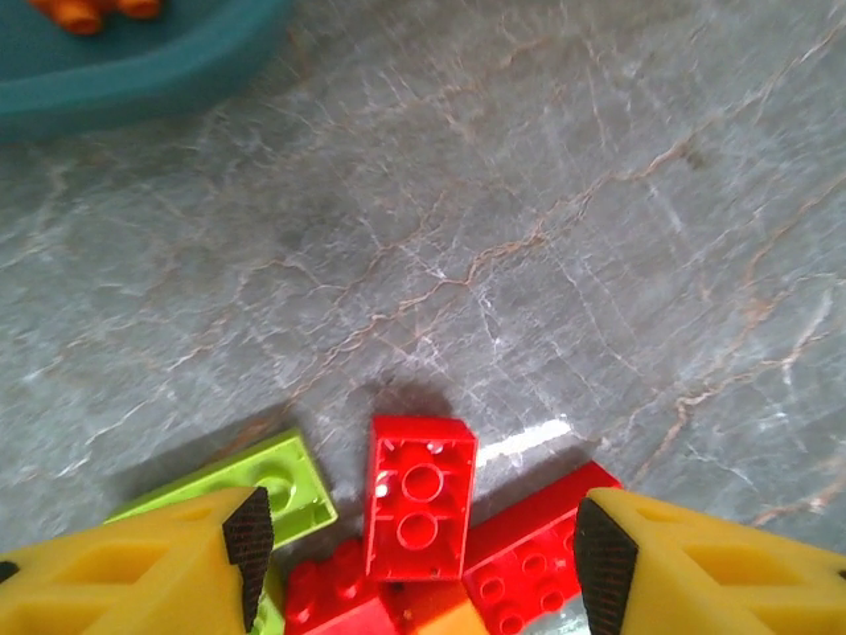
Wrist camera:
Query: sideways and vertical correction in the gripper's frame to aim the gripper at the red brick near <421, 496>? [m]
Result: left 0.001 meters; down 0.049 meters
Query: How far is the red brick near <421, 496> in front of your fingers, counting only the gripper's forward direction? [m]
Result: 0.053 meters
